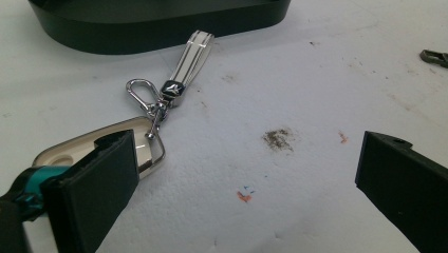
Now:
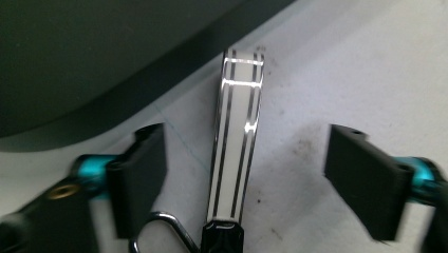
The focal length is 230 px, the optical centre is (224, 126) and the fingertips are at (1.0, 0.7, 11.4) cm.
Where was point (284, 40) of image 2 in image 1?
[230, 43]
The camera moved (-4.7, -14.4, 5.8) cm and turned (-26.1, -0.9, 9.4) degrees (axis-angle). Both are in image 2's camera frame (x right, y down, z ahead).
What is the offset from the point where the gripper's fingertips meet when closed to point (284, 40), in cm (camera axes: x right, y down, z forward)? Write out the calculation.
Same point in image 1: (230, 43)
Lens distortion: small
Corrected for the turn = (230, 43) rotated by (26.1, 0.9, -9.4) degrees = (207, -111)
Disparity in y = -111 - 40 = -151 px
Pixels from centre = -111 - 126 = -237 px
Depth = (focal length · move down - pixels from centre · move ahead) / disparity = (230 · (-14.4) - (-237) · 5.8) / (-151) = (-3312 - (-1374.6)) / (-151) = -1937.4 / (-151) = 12.8 cm
Right of the camera = (x - centre x) · depth / focal length = (284 - 224) · 12.8 / 230 = 3.3 cm
Down from the camera = (y - centre y) · depth / focal length = (40 - 126) · 12.8 / 230 = -4.8 cm
Offset = (right, down, depth) - fingertips = (3.3, -4.8, 12.8) - (1.0, 0.7, 11.4) = (2.3, -5.5, 1.4) cm
Between the fingers? no
